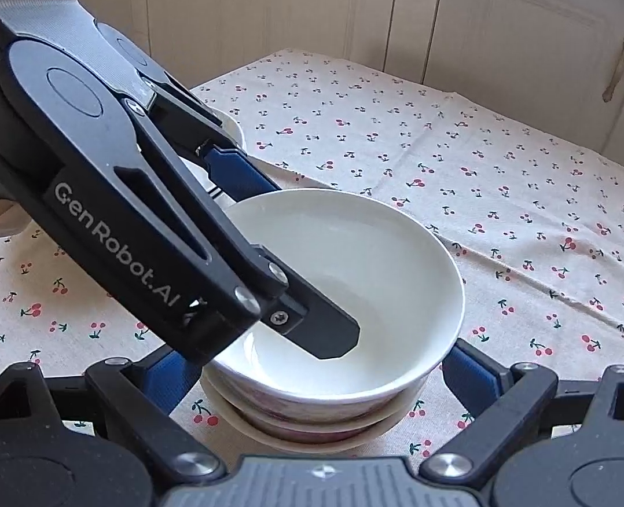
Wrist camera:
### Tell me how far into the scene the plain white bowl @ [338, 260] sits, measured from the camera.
18.9 centimetres

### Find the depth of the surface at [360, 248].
18.6 centimetres

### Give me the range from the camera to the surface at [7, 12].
7.3 centimetres

